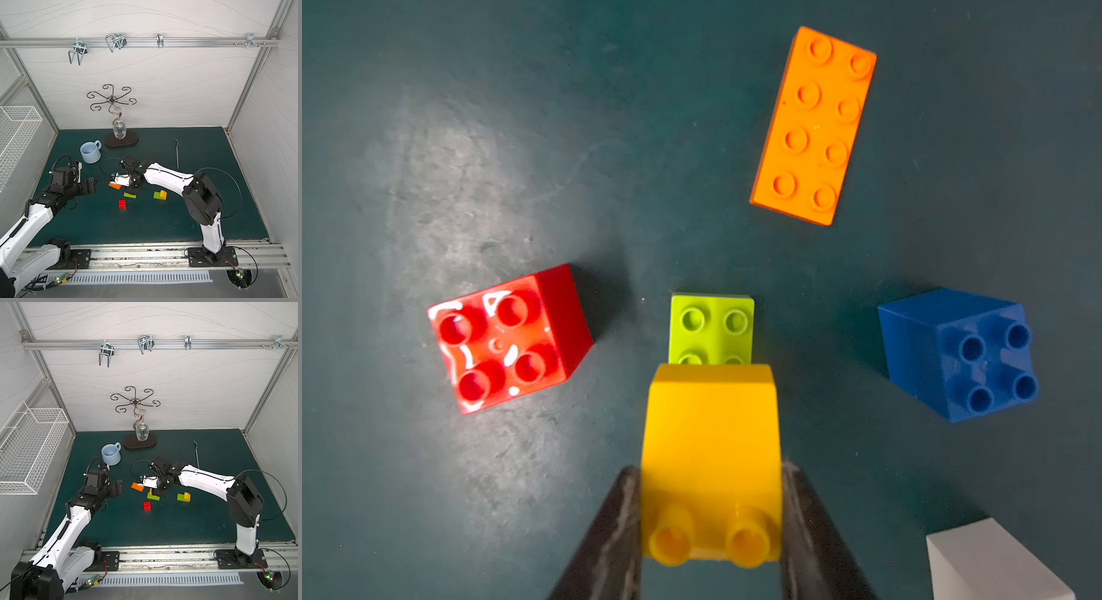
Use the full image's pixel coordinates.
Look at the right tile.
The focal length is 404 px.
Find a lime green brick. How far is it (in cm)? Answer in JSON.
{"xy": [711, 324], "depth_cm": 15.4}
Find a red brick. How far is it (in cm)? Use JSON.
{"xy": [505, 340], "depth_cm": 11.9}
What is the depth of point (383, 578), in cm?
15.7
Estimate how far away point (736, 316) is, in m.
0.155
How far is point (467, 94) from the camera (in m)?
0.152
